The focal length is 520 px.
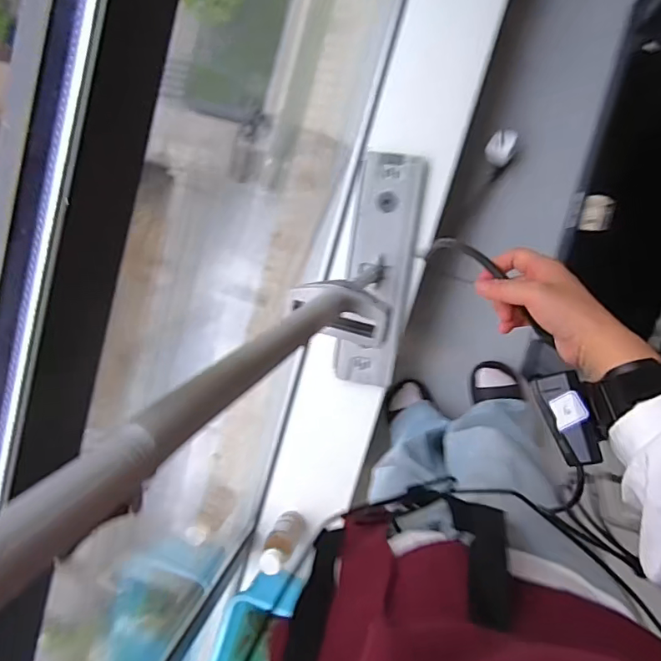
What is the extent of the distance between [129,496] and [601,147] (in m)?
1.071

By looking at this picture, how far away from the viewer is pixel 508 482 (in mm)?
627

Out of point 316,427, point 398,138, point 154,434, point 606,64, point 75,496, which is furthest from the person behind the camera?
point 606,64

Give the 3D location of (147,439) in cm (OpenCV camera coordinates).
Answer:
(-10.5, 6.2, 29.9)

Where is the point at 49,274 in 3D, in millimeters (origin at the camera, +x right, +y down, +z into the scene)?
(-141, -28, 261)

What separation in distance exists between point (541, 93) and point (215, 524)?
1316 mm

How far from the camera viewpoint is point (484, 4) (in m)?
0.921

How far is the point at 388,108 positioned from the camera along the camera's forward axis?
0.985 metres

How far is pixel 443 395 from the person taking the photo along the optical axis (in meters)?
1.153

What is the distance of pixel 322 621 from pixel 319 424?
65.8cm

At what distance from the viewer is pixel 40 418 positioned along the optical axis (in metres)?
0.284

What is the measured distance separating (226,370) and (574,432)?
26.1 cm

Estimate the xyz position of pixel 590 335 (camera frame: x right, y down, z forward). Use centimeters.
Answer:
(19.5, 0.4, 39.0)

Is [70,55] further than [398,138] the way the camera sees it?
No

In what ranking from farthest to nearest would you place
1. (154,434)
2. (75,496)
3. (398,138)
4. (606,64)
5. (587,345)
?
(606,64)
(398,138)
(587,345)
(154,434)
(75,496)

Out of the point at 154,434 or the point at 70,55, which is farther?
the point at 154,434

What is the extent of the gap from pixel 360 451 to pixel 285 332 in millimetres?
624

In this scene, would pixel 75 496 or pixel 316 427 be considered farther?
pixel 316 427

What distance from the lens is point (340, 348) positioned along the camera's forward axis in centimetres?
103.7

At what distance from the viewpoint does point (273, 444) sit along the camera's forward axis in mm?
1118

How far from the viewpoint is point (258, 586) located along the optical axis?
1.083 m

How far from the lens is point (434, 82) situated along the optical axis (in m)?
0.961

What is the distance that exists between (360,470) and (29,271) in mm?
892
